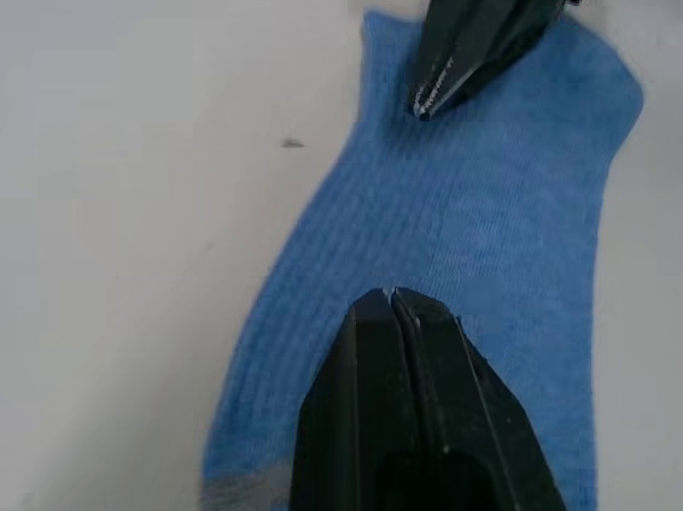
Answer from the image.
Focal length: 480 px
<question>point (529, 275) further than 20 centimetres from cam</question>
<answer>no</answer>
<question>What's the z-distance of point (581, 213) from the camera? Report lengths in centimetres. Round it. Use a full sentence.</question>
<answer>The distance between the lens and point (581, 213) is 12 centimetres.</answer>
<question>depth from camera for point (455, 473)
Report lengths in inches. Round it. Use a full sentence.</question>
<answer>The depth of point (455, 473) is 2 inches.</answer>
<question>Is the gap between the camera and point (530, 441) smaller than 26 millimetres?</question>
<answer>no</answer>
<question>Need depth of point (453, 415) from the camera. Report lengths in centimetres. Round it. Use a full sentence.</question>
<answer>From where the picture was taken, point (453, 415) is about 6 centimetres away.</answer>
